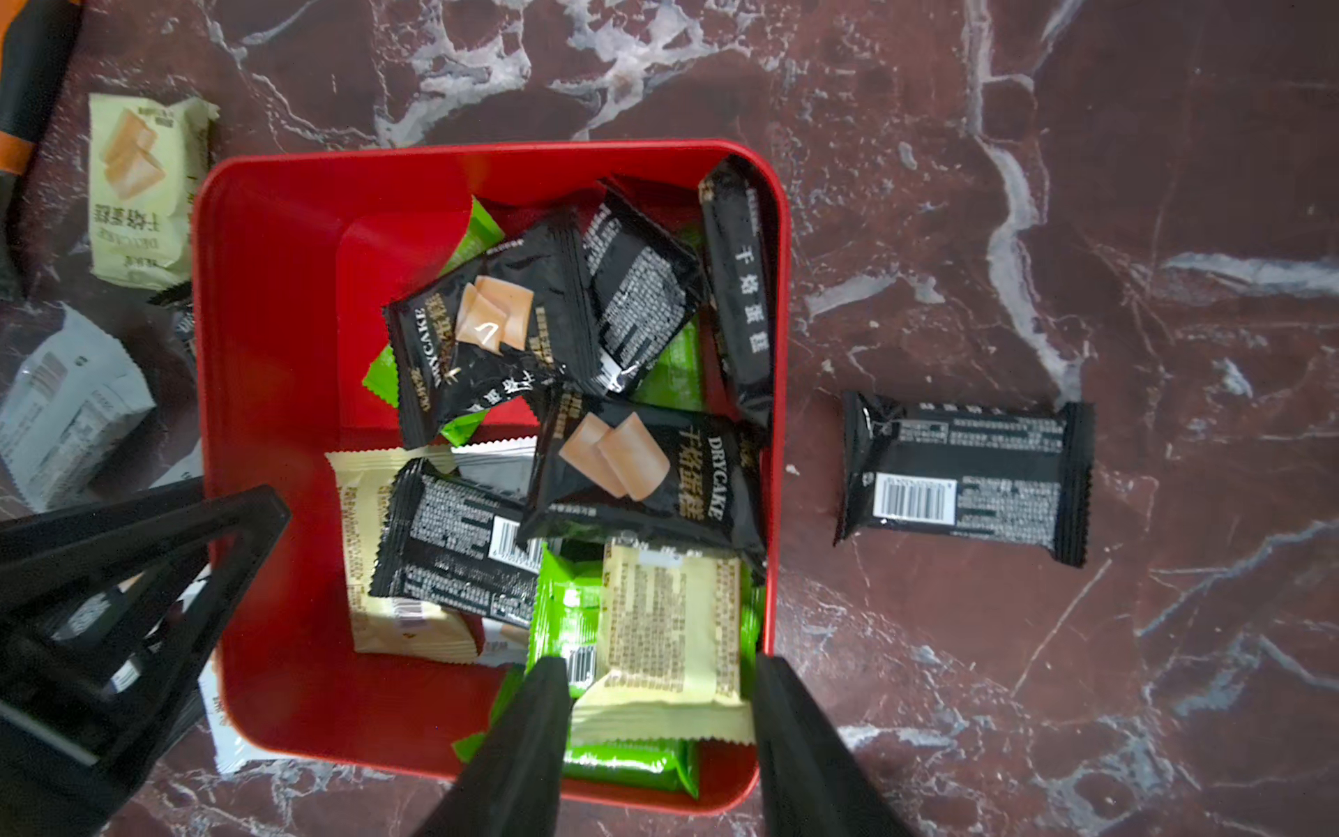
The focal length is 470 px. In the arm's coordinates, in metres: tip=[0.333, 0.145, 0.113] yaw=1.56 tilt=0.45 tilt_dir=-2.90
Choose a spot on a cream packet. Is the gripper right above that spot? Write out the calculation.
Cream packet: pixel (671, 631)
Going straight down, the gripper lands at: (679, 583)
Gap right in the picture ≈ -0.002 m
Gap up in the picture ≈ -0.013 m
Picture right, in the arm's axes = (cos(yaw), sin(yaw)) = (cos(1.56), sin(1.56)) = (0.011, 1.000)
Picture up, in the arm's axes = (-sin(yaw), cos(yaw)) = (-1.000, 0.011)
Move = gap right * picture right + gap up * picture up = -0.002 * (0.011, 1.000) + (-0.013) * (-1.000, 0.011) = (0.013, -0.002) m
Goal = tip + move = (0.333, 0.145) + (0.013, -0.002) = (0.346, 0.143) m
Length of the move = sqrt(0.013^2 + (-0.002)^2) = 0.013 m
Lined up (within 0.02 m)? 0.013 < 0.02, so yes
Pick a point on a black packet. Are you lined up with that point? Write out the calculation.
Black packet: pixel (963, 471)
Going straight down, the gripper lands at: (679, 583)
Gap right in the picture ≈ 0.098 m
Gap up in the picture ≈ 0.030 m
Picture right, in the arm's axes = (cos(yaw), sin(yaw)) = (cos(1.56), sin(1.56)) = (0.011, 1.000)
Picture up, in the arm's axes = (-sin(yaw), cos(yaw)) = (-1.000, 0.011)
Move = gap right * picture right + gap up * picture up = 0.098 * (0.011, 1.000) + 0.030 * (-1.000, 0.011) = (-0.029, 0.098) m
Goal = tip + move = (0.333, 0.145) + (-0.029, 0.098) = (0.304, 0.243) m
Length of the move = sqrt((-0.029)^2 + 0.098^2) = 0.102 m
Lined up (within 0.02 m)? 0.102 >= 0.02, so no
